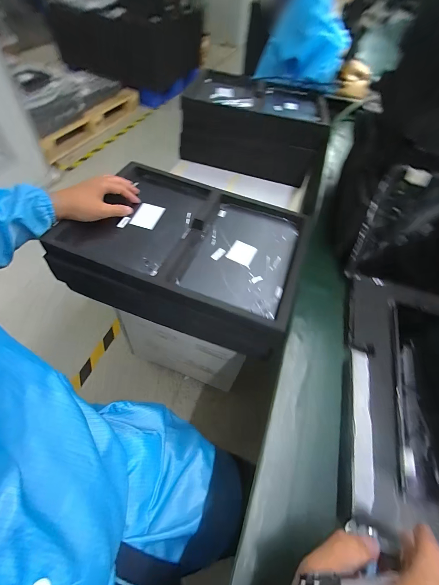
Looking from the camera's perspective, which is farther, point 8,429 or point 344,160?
point 344,160

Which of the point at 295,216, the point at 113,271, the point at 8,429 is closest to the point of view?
the point at 8,429

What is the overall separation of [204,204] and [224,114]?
0.40m

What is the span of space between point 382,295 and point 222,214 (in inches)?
13.38

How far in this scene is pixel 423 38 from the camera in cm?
54.5

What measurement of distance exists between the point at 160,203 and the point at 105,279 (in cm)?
21.1

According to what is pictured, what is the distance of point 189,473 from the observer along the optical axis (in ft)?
1.43

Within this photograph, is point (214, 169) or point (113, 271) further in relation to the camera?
point (214, 169)

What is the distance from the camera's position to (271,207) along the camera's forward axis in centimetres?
56.3

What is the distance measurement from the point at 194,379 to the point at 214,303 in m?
0.75

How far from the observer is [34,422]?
0.924 feet

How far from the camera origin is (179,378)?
3.565 feet

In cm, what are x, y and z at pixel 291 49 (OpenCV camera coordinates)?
(26.9, -90.7, 97.3)

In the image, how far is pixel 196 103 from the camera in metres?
0.77

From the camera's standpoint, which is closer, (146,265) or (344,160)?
(146,265)

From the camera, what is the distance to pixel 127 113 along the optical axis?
2.11m

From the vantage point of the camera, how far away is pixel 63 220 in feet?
1.53

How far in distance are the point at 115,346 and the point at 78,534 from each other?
2.963 ft

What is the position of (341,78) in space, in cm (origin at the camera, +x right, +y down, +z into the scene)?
(37.9, -66.4, 80.7)

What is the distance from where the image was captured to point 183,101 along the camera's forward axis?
78.2 cm

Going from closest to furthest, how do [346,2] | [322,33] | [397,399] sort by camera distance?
1. [397,399]
2. [322,33]
3. [346,2]

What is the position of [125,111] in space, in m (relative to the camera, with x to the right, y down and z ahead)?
(-0.752, -1.446, 2.081)

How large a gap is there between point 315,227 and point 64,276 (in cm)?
52.6
